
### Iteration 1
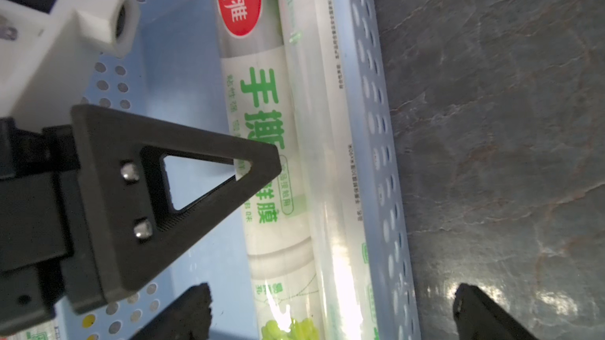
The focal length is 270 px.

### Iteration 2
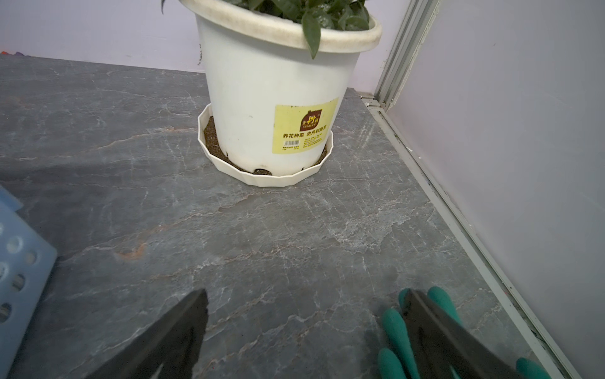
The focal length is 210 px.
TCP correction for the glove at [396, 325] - right 6.6 centimeters, then down 6.2 centimeters
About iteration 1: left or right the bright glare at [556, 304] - right
